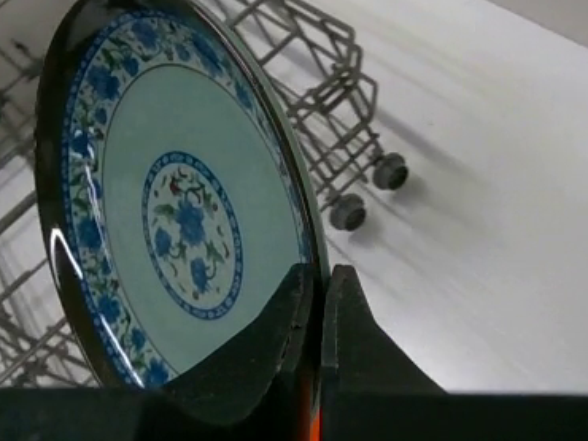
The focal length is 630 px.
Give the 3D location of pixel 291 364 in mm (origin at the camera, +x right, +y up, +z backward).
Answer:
(0, -20, -88)

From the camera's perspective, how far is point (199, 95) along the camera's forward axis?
180mm

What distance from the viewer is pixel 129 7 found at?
187 millimetres

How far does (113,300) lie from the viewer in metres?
0.235

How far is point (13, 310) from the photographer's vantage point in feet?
2.268

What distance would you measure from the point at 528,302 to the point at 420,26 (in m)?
0.333

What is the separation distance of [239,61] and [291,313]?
0.072 metres

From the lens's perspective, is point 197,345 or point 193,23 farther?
point 197,345

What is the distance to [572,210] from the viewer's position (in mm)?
493

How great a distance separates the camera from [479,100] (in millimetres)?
581

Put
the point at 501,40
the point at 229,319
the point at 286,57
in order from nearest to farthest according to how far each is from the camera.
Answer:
the point at 229,319
the point at 501,40
the point at 286,57

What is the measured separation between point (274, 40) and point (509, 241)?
1.258 feet

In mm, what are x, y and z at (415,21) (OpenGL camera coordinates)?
(132, 217, -664)

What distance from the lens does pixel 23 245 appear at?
2.414 ft

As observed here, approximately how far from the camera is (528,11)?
0.591 meters

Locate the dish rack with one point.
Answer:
(288, 45)

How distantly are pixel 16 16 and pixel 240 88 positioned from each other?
0.727m

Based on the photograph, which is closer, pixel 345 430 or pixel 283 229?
pixel 345 430
